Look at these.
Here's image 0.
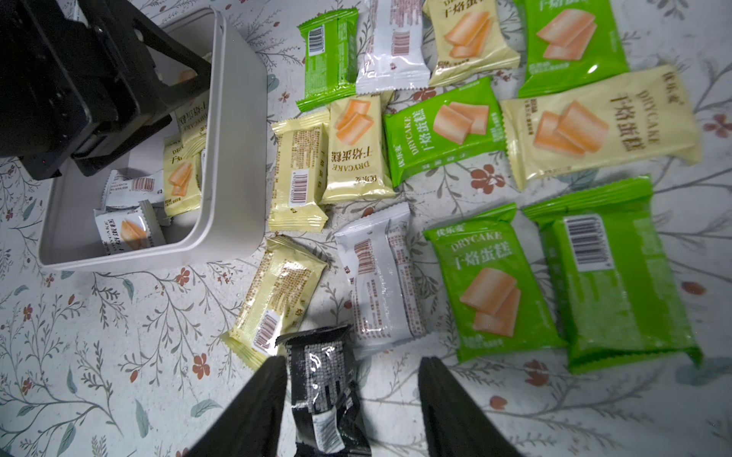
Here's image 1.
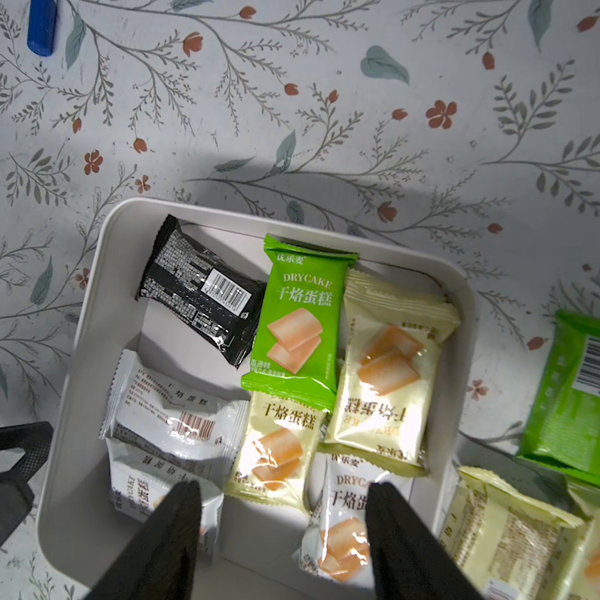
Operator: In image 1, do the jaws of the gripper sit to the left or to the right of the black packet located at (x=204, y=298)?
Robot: right
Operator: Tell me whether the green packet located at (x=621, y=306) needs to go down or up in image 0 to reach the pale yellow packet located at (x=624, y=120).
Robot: up
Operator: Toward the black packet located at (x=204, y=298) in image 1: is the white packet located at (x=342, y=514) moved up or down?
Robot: up
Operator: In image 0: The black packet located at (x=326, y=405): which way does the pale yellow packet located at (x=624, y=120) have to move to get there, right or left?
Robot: left
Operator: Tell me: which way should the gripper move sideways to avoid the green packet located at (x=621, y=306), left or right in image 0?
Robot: left
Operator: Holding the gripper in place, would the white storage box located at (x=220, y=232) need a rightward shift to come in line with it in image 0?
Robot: yes
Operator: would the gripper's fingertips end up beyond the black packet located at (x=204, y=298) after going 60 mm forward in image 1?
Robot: no
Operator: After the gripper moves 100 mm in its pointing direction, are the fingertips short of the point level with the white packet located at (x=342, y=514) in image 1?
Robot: no
